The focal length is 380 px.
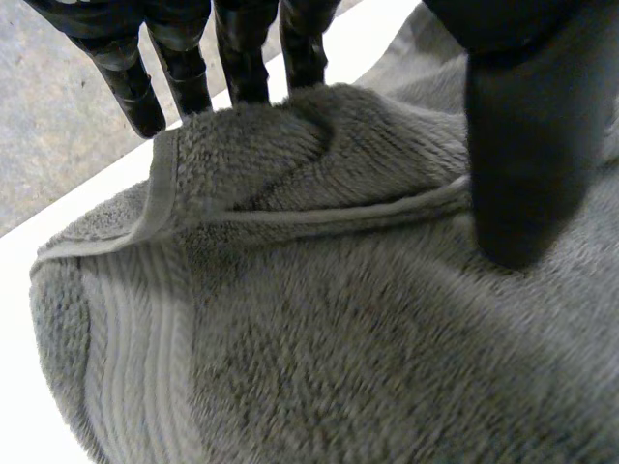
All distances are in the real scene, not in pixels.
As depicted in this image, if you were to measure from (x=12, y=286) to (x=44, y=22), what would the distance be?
31.1 cm

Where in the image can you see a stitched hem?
(159, 193)

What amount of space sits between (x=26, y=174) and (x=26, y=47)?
15.0 cm

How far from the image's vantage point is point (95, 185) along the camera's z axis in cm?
48.5

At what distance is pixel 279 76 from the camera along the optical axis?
497 mm

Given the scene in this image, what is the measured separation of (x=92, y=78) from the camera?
48.1 centimetres

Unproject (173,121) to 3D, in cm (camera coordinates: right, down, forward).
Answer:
(-19.9, -16.6, 55.0)

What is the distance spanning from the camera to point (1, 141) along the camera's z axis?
1.495 ft

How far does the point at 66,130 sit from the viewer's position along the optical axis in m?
0.49

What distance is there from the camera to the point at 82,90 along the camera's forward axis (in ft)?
1.57

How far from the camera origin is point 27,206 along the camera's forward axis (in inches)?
19.34

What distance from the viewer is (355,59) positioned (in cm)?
40.9

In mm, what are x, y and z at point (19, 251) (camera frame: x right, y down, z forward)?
(-317, 18, 411)
